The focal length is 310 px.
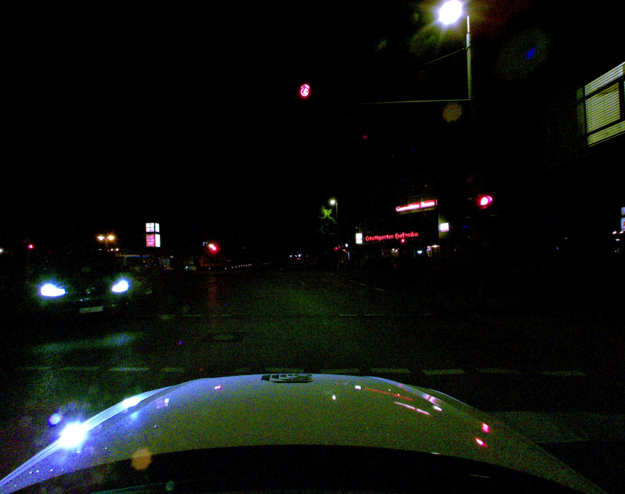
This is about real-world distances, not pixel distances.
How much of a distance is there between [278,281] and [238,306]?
1110 cm

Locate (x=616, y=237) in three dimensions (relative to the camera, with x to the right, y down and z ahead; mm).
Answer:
(13143, -404, 14928)

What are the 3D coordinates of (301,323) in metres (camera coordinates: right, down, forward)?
(-0.27, 1.75, 7.24)

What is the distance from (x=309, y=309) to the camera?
9.16 meters

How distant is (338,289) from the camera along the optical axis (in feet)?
48.7

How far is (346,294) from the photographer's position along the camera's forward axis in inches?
520

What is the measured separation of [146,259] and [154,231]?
28.8 meters

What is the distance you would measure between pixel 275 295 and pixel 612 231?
14963 millimetres

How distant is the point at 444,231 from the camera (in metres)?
34.9

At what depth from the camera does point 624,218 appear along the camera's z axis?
1477cm

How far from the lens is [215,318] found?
25.7 ft

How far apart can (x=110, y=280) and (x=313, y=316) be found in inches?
211

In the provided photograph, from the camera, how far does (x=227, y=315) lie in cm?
819

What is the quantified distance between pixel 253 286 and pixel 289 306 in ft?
23.5

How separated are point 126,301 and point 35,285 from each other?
19.0 m

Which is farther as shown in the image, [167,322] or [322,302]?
[322,302]

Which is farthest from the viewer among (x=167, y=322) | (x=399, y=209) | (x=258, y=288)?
(x=399, y=209)

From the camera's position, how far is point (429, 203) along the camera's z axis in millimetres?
34876

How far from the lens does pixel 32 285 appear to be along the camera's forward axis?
2009 centimetres

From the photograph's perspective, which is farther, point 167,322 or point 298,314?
point 298,314

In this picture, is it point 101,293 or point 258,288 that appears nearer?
point 101,293

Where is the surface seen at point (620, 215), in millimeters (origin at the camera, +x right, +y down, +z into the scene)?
(13209, -1341, 14859)

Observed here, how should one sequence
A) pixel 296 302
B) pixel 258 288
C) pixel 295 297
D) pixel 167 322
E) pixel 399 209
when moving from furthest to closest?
pixel 399 209 > pixel 258 288 > pixel 295 297 > pixel 296 302 > pixel 167 322
